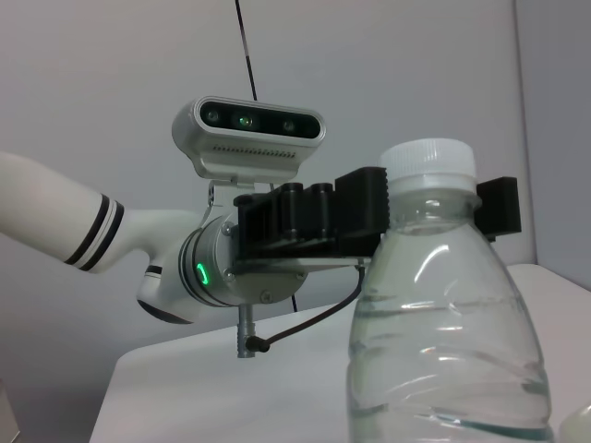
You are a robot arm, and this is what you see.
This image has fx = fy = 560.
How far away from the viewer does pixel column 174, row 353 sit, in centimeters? 72.0 cm
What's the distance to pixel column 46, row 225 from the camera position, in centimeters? 39.0 cm
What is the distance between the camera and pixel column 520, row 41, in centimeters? 74.1 cm
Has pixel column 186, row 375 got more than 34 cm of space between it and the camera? yes
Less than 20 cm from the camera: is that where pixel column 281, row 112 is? no
